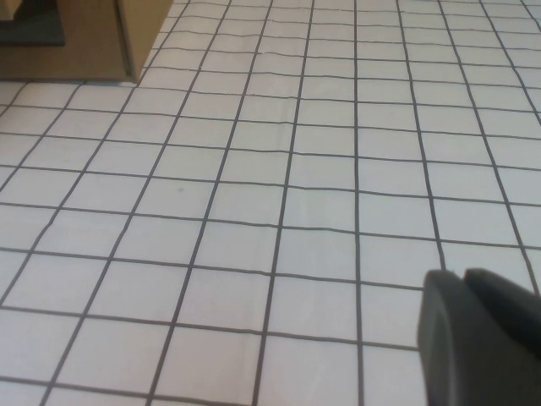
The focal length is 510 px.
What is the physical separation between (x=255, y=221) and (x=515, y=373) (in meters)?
0.255

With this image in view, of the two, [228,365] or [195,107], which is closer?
[228,365]

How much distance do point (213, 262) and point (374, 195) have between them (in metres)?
0.116

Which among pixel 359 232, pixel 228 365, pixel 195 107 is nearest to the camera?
pixel 228 365

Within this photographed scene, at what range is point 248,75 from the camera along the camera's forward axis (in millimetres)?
458

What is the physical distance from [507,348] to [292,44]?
1.528 ft

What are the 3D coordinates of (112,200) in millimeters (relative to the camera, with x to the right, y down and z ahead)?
(-99, -5, 336)

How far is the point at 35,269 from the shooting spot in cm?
29.3

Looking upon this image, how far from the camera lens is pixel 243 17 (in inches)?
21.84

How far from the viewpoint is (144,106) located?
16.60 inches

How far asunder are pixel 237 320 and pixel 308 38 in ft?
1.128

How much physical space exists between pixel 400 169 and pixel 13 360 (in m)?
0.260

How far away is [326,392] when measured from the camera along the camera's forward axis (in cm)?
23.4

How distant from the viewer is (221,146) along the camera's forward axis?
1.243 ft

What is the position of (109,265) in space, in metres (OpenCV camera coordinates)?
(-0.089, 0.032, 0.294)

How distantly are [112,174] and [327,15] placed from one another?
1.063 ft

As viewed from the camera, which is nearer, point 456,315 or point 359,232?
point 456,315

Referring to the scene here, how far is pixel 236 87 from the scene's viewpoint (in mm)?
443

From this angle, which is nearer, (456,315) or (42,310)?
(456,315)

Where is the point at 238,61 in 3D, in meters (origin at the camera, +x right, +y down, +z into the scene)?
(-0.023, -0.138, 0.480)

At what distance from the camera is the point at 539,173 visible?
350 millimetres

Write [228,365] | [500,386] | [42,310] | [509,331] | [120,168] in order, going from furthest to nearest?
[120,168]
[42,310]
[228,365]
[509,331]
[500,386]

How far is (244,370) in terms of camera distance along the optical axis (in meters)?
0.243
